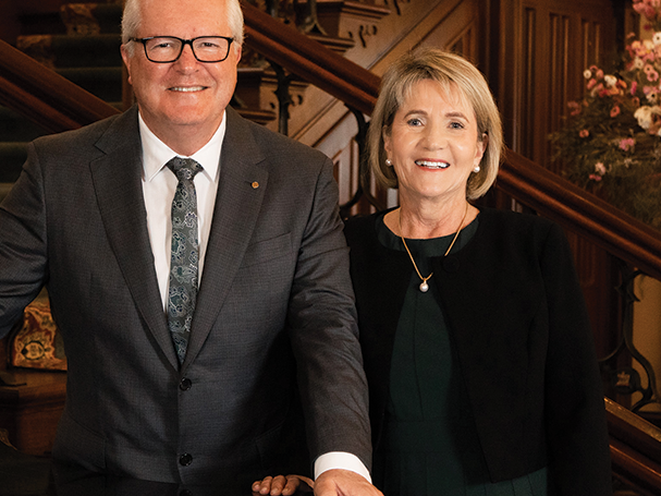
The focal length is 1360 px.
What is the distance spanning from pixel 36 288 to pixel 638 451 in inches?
45.3

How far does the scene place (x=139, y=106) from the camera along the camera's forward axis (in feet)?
6.70

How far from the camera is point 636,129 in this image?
15.3 ft

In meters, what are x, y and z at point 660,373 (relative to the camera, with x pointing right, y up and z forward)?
(1.75, -0.66, 7.21)

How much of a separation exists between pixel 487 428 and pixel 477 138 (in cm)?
44

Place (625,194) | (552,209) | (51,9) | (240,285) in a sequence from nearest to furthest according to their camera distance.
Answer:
(240,285)
(552,209)
(625,194)
(51,9)

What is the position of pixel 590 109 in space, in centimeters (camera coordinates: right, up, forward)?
(92, 49, 484)

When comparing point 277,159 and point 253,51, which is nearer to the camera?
point 277,159

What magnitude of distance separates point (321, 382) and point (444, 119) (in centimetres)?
46

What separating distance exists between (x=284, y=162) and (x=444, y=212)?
260 millimetres

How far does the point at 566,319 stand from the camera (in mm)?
2021

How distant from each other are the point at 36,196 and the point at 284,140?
38 centimetres

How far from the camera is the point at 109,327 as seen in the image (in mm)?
1949

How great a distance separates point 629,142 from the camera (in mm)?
4428

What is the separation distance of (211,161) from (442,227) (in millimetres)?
371

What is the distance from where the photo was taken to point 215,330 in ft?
6.33

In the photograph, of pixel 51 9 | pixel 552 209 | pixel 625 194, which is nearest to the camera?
pixel 552 209

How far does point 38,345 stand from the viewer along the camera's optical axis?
3.28 m

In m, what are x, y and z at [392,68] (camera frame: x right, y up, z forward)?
(0.10, 0.28, 2.14)

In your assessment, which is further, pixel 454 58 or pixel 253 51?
pixel 253 51

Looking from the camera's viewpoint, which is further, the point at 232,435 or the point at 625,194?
the point at 625,194

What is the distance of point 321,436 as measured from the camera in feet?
5.89

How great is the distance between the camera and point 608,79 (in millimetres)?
4431
